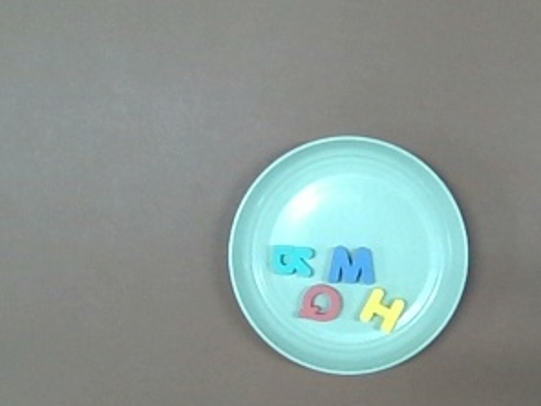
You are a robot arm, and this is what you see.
[request] Give me the width of the mint green plate, please. Use inches.
[reply] 7.8 inches.
